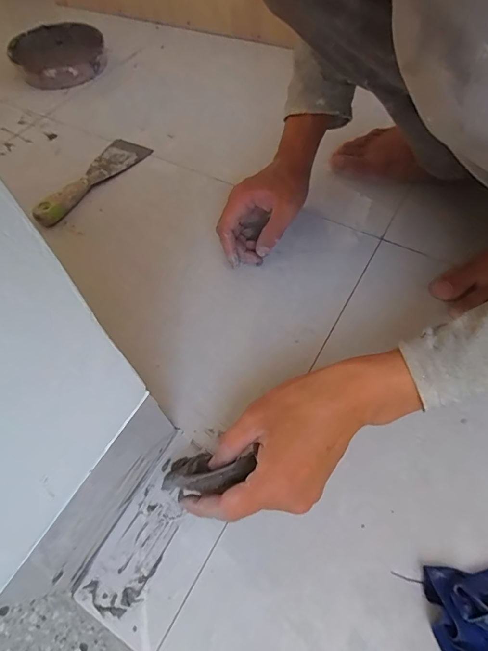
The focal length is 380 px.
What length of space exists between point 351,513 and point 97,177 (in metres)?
0.53

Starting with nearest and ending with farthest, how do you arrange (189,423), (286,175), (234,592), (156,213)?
(234,592), (189,423), (286,175), (156,213)

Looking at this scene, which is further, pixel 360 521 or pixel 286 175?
pixel 286 175

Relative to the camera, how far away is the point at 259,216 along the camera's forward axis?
0.47 metres

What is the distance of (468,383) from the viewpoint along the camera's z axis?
0.816 ft

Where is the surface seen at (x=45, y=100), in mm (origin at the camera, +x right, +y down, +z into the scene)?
(-356, -402, 676)

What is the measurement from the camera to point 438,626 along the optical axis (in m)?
0.27

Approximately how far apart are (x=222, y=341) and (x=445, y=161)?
33.2 centimetres

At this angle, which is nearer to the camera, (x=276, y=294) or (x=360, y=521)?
(x=360, y=521)

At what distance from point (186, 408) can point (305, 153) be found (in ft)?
1.01

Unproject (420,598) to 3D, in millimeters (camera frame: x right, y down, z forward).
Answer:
(133, 205, 284)

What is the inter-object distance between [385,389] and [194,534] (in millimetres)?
197

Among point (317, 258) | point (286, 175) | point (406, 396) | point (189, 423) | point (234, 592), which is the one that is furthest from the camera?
point (317, 258)

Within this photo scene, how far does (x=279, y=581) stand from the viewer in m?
0.29

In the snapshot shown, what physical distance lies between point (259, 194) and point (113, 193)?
0.24m

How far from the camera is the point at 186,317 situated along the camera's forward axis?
42.5 cm

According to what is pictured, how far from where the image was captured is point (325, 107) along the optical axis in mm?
415

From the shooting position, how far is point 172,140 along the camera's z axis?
606 millimetres

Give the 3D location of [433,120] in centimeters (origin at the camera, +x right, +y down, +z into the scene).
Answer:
(8.9, -9.6, 17.6)

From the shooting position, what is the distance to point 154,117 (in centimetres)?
63.5

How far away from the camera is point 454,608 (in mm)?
265

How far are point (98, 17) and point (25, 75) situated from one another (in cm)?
30.3

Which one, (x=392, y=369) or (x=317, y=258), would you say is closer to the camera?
(x=392, y=369)
